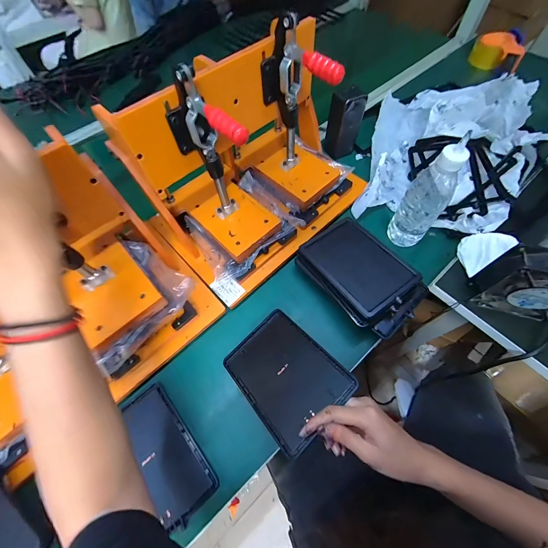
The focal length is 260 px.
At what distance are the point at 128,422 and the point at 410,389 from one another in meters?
0.61

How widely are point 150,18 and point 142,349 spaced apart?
1.36 metres

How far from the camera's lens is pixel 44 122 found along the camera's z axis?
30.45 inches

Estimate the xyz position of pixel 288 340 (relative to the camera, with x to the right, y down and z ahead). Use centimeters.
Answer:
(2.5, 11.2, 43.5)

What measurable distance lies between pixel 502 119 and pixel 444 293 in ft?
1.15

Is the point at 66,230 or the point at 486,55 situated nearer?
the point at 66,230

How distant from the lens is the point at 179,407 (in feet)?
1.24

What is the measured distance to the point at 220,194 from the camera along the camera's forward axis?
421 millimetres

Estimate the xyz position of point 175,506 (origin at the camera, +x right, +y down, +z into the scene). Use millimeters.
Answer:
(-123, 289, 327)

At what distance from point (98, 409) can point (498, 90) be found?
29.67 inches

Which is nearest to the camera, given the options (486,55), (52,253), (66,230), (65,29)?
(52,253)

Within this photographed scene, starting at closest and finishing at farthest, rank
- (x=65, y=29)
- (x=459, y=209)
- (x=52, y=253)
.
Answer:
(x=52, y=253) → (x=459, y=209) → (x=65, y=29)

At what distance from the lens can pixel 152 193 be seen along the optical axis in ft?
1.27

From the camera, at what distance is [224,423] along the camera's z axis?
38.1 cm

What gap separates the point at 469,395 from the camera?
0.53 m

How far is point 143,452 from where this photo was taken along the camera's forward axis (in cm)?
35.2

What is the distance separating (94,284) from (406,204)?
19.13 inches

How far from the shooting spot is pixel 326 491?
1.566ft

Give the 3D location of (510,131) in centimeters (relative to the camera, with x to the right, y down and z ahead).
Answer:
(44.7, -27.0, 48.7)

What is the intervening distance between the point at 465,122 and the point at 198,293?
60.6 centimetres

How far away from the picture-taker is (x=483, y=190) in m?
0.48

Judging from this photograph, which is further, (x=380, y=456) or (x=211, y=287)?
(x=211, y=287)

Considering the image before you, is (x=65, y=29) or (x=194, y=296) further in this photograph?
(x=65, y=29)
